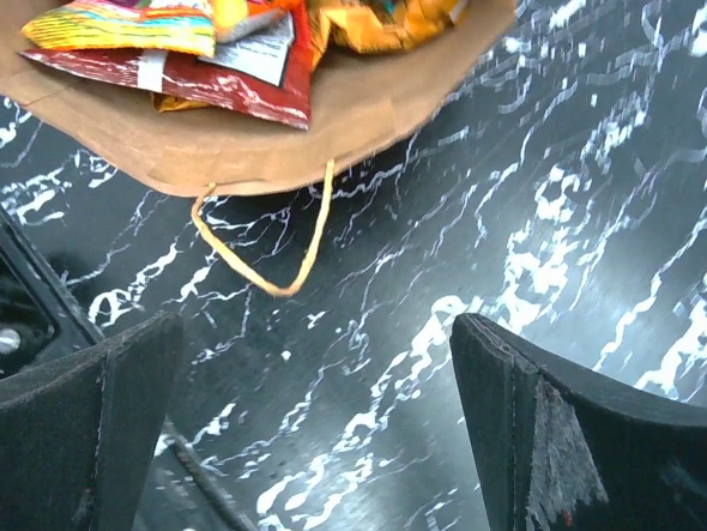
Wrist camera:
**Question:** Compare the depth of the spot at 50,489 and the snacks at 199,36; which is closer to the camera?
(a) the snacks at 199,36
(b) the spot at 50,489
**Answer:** (b) the spot at 50,489

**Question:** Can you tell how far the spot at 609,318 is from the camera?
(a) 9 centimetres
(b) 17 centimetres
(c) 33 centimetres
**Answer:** (c) 33 centimetres

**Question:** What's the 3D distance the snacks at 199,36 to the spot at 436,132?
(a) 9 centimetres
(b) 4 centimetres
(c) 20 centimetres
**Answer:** (c) 20 centimetres

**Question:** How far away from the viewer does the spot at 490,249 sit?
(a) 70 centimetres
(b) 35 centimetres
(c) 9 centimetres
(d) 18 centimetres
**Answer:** (b) 35 centimetres

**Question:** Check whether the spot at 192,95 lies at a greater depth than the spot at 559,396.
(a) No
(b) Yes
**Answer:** (b) Yes

